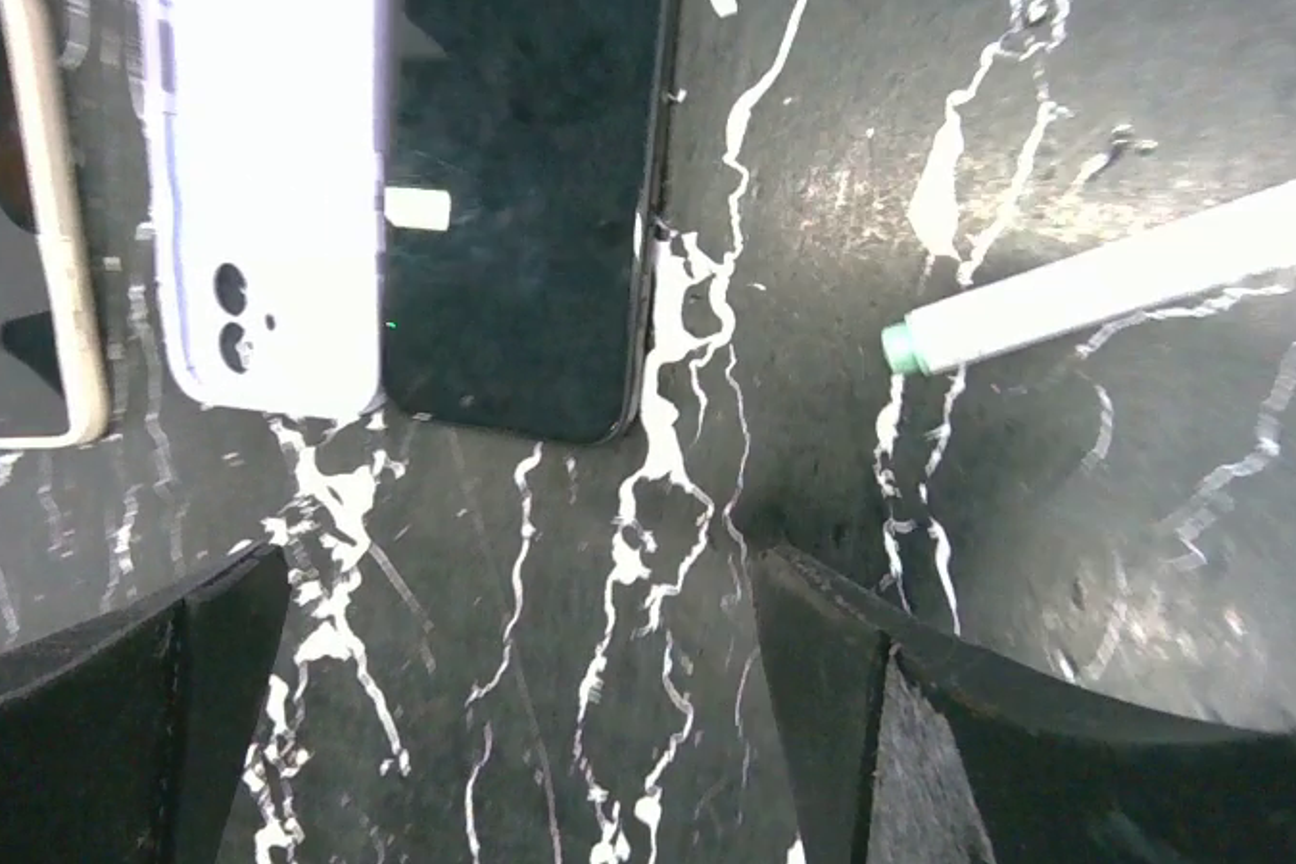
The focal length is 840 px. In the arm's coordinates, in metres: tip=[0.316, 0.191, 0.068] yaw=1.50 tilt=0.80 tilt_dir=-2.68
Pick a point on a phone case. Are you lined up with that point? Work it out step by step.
Phone case: at (264, 200)
Spot straight below the gripper: (645, 487)
Offset right in the picture ~ -0.115 m
Offset up in the picture ~ 0.073 m
Picture right, in the arm's axes = (cos(yaw), sin(yaw)) = (cos(1.50), sin(1.50)) = (0.071, 0.997)
Picture up, in the arm's axes = (-sin(yaw), cos(yaw)) = (-0.997, 0.071)
Move = offset right * picture right + offset up * picture up = -0.115 * (0.071, 0.997) + 0.073 * (-0.997, 0.071) = (-0.081, -0.109) m
New position = tip + move = (0.316, 0.191) + (-0.081, -0.109) = (0.235, 0.082) m
Distance to move = sqrt((-0.081)**2 + (-0.109)**2) = 0.136 m
Lined up (within 0.02 m)? 0.136 >= 0.02, so no
